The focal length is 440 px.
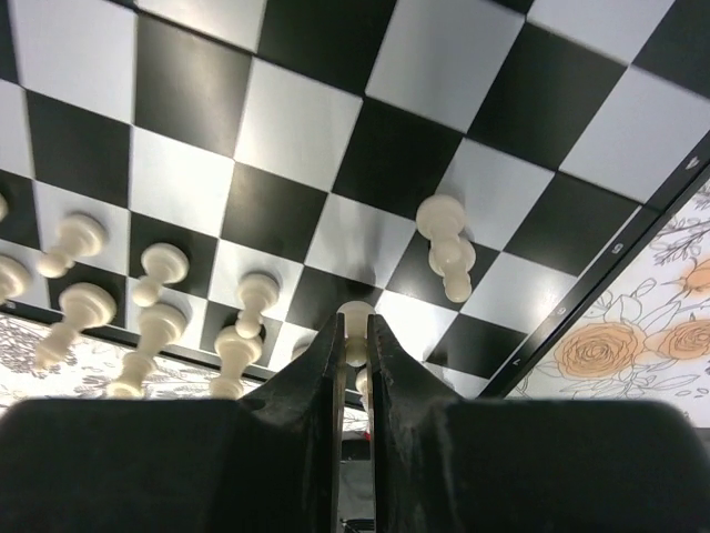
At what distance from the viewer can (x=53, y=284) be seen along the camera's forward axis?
173mm

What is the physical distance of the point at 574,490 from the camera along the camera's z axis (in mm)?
30

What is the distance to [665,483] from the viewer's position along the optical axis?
30 millimetres

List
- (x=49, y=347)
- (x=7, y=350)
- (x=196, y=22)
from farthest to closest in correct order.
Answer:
(x=7, y=350) > (x=49, y=347) > (x=196, y=22)

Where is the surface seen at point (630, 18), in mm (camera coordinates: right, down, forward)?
(68, -63, 107)

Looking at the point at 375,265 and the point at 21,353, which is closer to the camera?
the point at 375,265

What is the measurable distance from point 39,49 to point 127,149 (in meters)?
0.032

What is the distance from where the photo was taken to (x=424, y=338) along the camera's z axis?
18.0 centimetres

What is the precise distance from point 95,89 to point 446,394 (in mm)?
127

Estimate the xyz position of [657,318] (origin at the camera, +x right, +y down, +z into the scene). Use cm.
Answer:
(13.1, 2.1, 18.9)

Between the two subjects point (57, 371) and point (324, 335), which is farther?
point (57, 371)

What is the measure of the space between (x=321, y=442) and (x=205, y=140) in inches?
3.73

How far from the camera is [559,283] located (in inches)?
6.28

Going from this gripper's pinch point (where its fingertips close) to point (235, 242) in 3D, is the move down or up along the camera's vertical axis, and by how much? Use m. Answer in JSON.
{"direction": "up", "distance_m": 0.030}

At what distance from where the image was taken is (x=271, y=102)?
0.408 feet

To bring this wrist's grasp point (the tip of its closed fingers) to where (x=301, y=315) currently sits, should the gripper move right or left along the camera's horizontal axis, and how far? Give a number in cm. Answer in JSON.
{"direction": "left", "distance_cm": 2.2}

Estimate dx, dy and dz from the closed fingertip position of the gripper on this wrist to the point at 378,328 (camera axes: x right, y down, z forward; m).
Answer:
(0.007, -0.003, -0.021)

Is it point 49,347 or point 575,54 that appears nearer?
point 575,54

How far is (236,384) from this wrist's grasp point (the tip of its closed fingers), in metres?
0.055

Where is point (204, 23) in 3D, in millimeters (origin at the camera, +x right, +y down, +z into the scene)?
(-41, -65, 113)

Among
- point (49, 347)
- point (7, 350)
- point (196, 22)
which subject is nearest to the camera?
point (196, 22)

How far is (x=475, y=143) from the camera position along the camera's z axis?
5.07 inches

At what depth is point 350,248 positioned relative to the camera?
15.4 centimetres

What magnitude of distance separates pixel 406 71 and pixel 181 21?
61 mm

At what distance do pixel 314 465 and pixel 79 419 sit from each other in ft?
0.181

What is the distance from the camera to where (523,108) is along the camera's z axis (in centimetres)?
12.2
